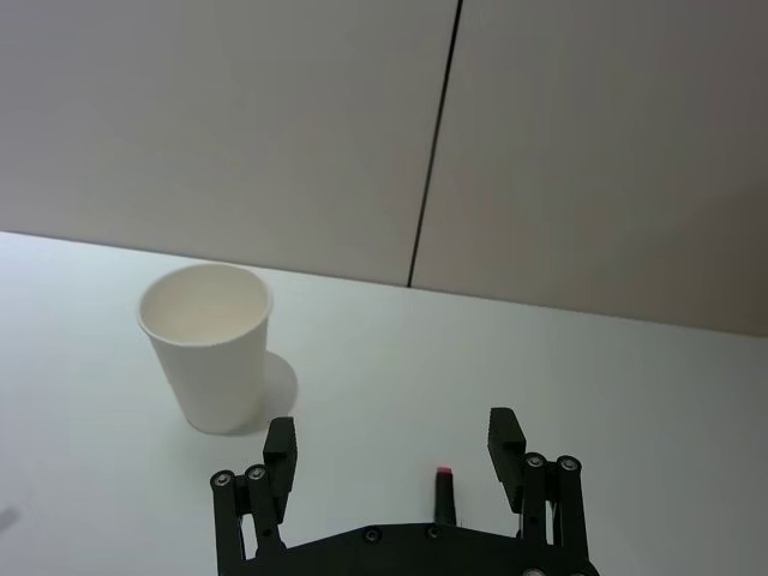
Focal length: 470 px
I want to know how far the cup is from the camera.
The camera is 0.37 metres from the cup.
The cup, length end to end?
It's about 0.13 metres long.
Measure the width of the cup from the image.
roughly 0.08 metres
